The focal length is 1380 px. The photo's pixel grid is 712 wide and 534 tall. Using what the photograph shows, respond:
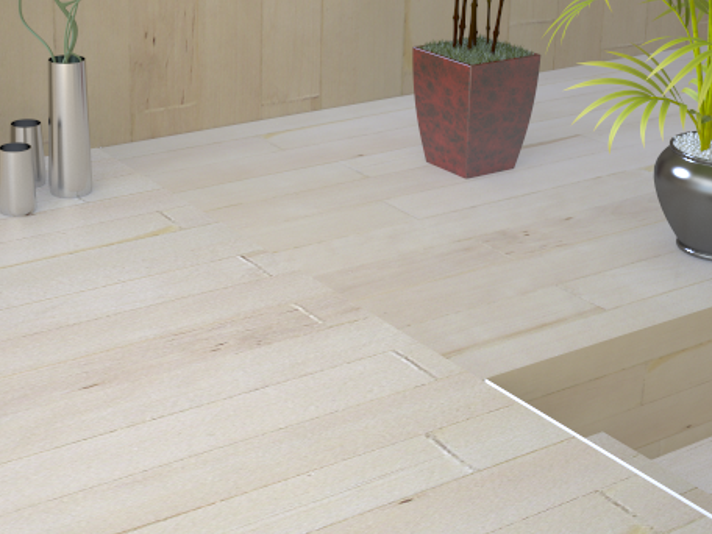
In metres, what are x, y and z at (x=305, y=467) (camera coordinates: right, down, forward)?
(-0.07, 0.27, 1.91)

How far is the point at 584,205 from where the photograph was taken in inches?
115

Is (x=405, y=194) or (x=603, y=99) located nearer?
(x=603, y=99)

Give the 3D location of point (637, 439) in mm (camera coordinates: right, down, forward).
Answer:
(482, 292, 2456)

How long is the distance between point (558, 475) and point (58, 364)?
784 millimetres

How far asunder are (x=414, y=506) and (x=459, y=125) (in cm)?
132

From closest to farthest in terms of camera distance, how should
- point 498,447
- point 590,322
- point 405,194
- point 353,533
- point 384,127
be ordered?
point 353,533 → point 498,447 → point 590,322 → point 405,194 → point 384,127

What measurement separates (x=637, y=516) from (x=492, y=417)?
0.29 m

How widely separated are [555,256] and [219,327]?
2.30 feet

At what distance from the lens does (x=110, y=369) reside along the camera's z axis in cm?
216

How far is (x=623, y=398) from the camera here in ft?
7.87

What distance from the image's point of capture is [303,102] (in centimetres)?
348

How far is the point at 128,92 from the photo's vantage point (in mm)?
3175

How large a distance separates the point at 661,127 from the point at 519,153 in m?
0.69

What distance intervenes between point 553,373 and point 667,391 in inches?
11.7

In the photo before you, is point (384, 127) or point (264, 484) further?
point (384, 127)

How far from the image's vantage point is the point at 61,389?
2.09 meters

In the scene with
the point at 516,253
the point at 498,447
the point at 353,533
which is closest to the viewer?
the point at 353,533

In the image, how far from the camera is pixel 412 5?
11.8 feet

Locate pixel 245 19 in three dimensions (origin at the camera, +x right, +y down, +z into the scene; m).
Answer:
(-0.27, -0.60, 3.30)

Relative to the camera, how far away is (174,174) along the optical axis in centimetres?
302

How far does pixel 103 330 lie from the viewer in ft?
7.49

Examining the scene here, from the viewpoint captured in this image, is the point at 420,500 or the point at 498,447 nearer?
the point at 420,500
